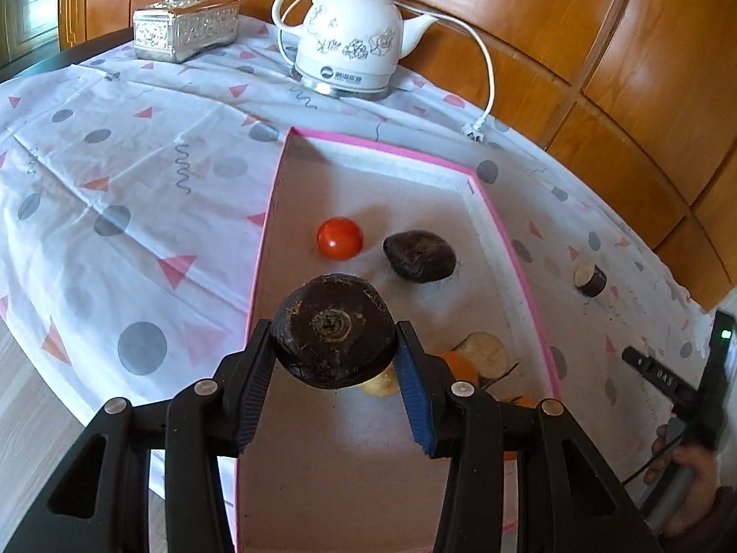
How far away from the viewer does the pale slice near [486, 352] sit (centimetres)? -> ~16.0cm
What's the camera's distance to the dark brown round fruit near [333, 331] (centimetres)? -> ~10.3cm
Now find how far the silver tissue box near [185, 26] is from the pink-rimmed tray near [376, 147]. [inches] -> ~14.8in
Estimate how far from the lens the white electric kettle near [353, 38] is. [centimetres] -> ~33.6cm
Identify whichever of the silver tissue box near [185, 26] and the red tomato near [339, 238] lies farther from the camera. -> The silver tissue box
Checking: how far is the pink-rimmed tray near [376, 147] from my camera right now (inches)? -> ~10.8in
